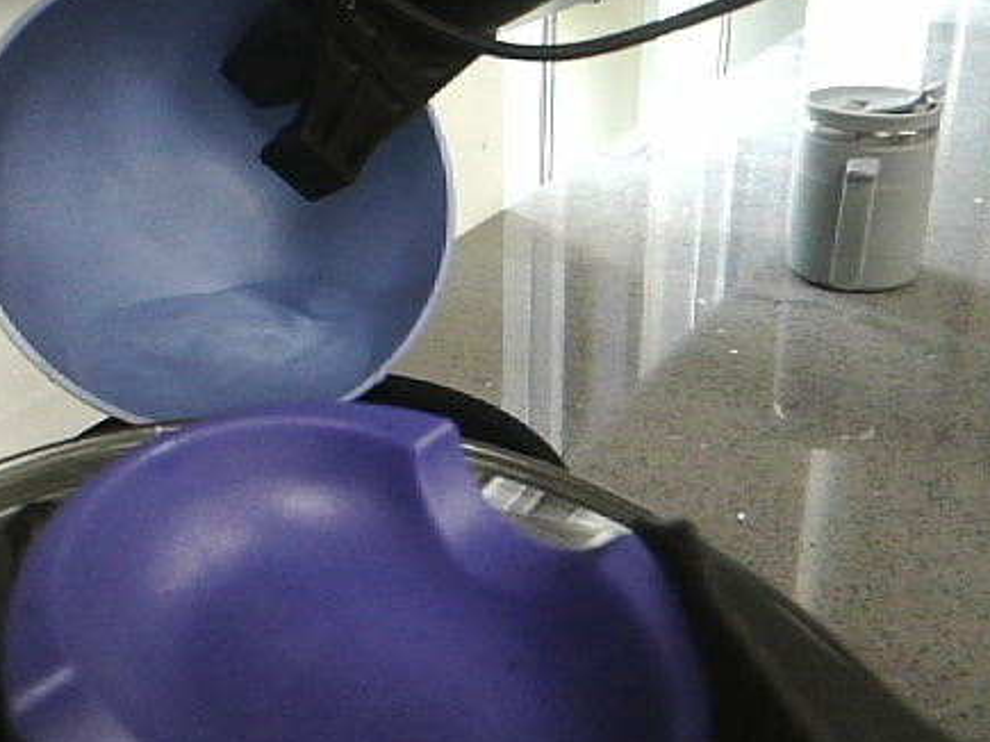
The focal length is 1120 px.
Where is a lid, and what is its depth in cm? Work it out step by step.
Position in the image: (287, 647)
Edge pixels: (5, 633), (688, 633)
Size in the image = 688 − 5 = 683 px
True size ≈ 4.8 cm
Depth = focal length × true size ÷ size in the image = 1120 × 4.8 ÷ 683 = 7.9 cm
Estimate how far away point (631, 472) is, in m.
0.584
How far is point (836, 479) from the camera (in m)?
0.570
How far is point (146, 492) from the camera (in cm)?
9.4
